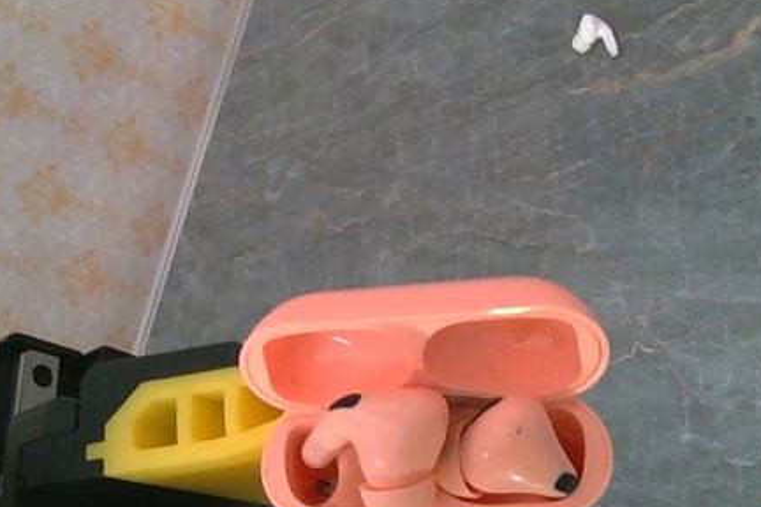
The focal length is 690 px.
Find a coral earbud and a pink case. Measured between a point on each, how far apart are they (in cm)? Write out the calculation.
Coral earbud: pixel (511, 453), depth ≈ 10.4 cm
Pink case: pixel (485, 338), depth ≈ 10.9 cm
Gap across the image ≈ 1.7 cm
Depth gap = 10.9 − 10.4 = 0.5 cm
Distance = √(gap across the image² + depth gap²) = √(1.7² + 0.5²) = 1.8 cm
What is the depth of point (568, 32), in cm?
44.4
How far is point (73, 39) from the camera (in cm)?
63.9
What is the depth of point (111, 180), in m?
0.70
